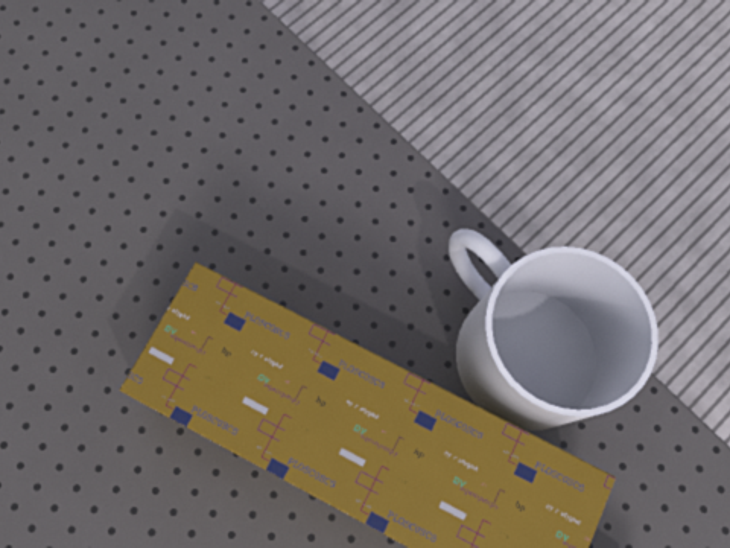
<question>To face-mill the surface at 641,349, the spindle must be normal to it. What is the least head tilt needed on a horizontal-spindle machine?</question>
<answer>0°.</answer>
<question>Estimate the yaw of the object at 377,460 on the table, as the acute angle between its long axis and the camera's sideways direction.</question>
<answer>27°.</answer>
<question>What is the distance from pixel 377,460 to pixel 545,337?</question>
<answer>143 mm.</answer>
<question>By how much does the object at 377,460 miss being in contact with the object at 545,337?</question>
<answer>10 mm.</answer>
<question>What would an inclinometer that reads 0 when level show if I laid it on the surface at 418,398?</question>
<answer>0°.</answer>
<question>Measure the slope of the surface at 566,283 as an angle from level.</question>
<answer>90°.</answer>
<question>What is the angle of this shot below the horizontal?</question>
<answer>73°.</answer>
